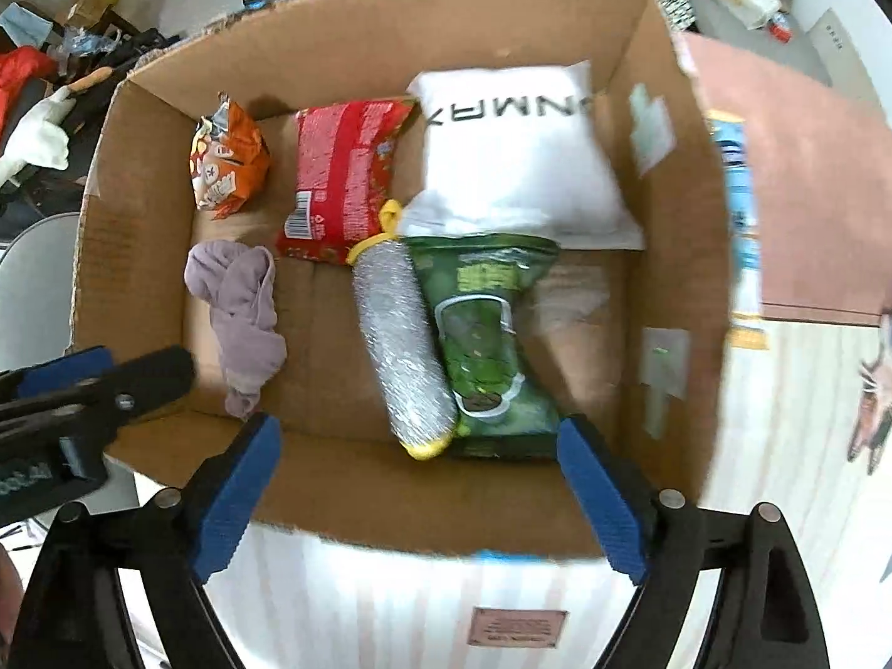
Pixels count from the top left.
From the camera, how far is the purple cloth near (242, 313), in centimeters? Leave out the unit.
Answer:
21
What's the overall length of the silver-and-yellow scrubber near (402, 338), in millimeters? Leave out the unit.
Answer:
118
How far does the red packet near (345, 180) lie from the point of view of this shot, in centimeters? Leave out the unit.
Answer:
21
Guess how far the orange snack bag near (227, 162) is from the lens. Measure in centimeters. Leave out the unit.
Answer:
21
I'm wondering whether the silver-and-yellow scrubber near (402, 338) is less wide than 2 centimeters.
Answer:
no
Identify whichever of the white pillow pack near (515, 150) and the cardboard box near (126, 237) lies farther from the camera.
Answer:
cardboard box
